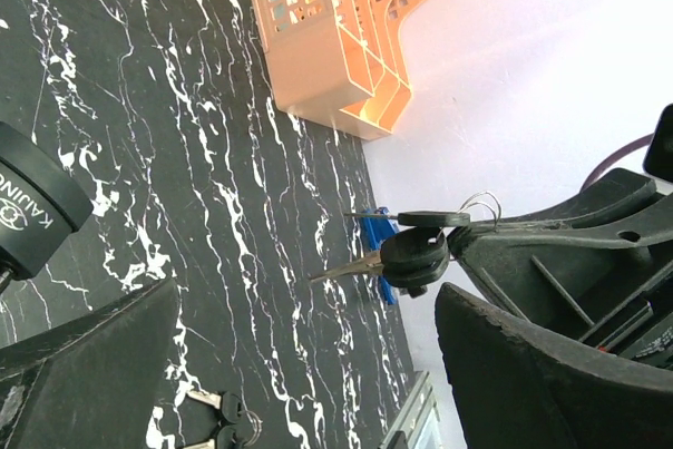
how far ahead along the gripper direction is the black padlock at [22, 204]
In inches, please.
Roughly 2.0 in
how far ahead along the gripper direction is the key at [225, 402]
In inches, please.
Roughly 1.0 in
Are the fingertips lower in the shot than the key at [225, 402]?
No
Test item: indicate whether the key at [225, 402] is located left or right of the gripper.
Left
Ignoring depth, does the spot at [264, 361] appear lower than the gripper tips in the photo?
Yes
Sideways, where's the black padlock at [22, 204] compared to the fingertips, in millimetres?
Left 123 mm
